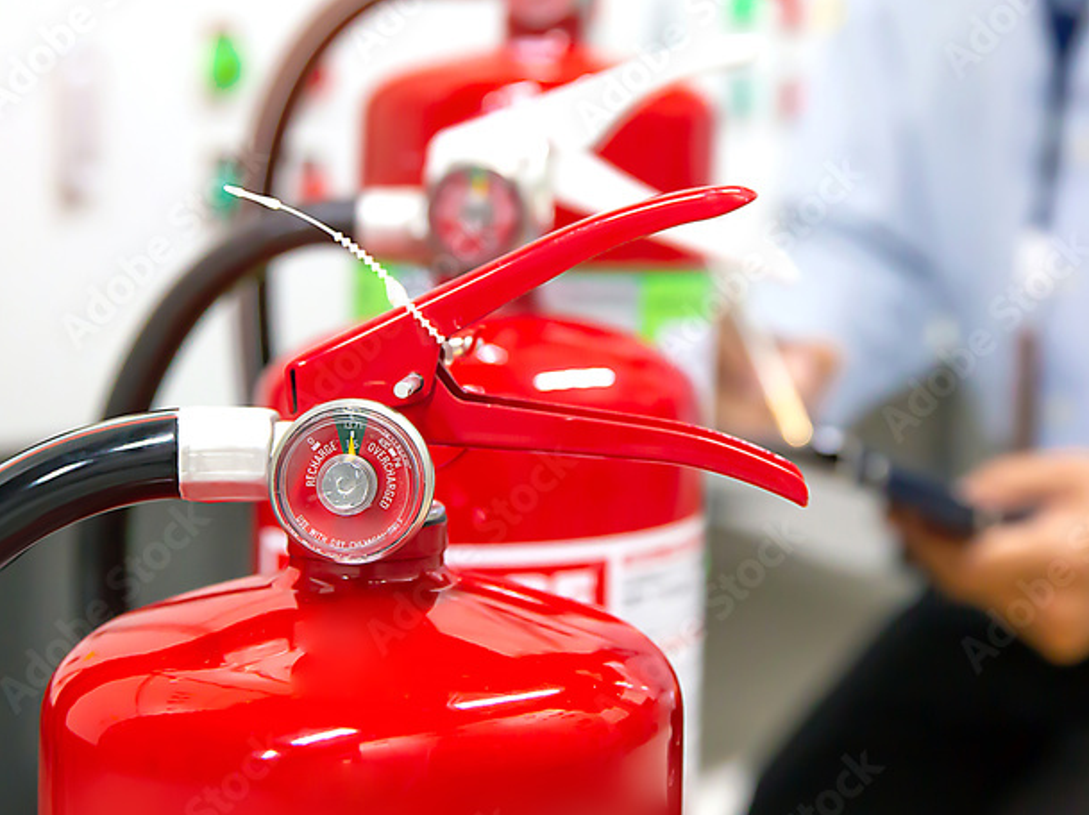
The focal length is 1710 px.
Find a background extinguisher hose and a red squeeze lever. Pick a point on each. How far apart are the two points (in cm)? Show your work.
Background extinguisher hose: pixel (292, 99), depth ≈ 66.4 cm
Red squeeze lever: pixel (530, 424), depth ≈ 44.1 cm
Gap in the image plane ≈ 14.8 cm
Depth gap = 66.4 - 44.1 = 22.3 cm
Straight-line distance = √(gap in the image plane² + depth gap²) = √(14.8² + 22.3²) = 26.8 cm
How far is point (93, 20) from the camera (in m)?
0.99
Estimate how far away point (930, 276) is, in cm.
103.6
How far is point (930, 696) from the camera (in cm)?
87.6
